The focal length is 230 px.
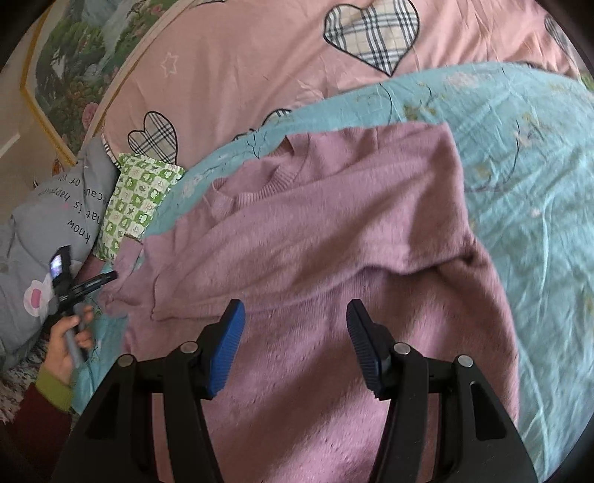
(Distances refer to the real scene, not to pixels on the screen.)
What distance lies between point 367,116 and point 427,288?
0.892 ft

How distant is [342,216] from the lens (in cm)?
22.1

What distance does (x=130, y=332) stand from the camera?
0.274m

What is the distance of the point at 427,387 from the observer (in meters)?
0.052

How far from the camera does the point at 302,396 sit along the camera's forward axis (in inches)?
5.15

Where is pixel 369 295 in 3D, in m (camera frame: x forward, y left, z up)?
(0.165, -0.057, -0.039)

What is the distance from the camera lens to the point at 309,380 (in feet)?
0.455

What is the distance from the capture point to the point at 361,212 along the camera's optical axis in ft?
0.695

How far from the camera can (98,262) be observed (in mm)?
531

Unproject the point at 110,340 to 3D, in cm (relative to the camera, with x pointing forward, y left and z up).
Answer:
(33.2, 38.6, -20.3)

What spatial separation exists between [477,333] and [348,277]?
10.4 centimetres

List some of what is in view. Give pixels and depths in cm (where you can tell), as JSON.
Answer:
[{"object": "mauve knit sweater", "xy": [333, 230], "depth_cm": 21.5}, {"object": "turquoise floral sheet", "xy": [538, 178]}]

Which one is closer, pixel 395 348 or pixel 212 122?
pixel 395 348

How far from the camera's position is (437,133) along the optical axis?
7.81 inches

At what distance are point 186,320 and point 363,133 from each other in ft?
1.066

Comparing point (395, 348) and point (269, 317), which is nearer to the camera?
point (395, 348)

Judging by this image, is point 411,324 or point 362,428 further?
point 411,324
